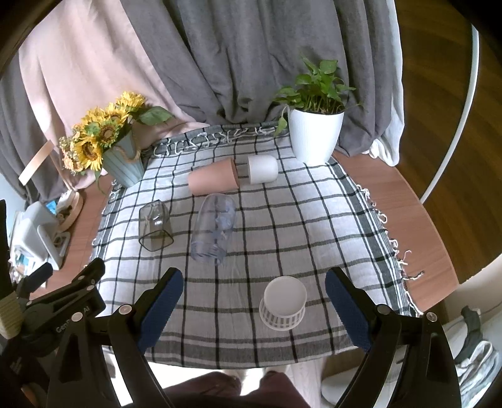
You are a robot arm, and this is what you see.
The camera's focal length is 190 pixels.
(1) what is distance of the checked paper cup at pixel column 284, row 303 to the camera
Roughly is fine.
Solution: 8 inches
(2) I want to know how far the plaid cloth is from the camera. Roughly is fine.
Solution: 15 inches
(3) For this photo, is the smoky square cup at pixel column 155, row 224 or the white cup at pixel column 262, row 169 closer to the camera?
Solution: the smoky square cup
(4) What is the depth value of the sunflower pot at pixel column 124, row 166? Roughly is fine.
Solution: 18 inches
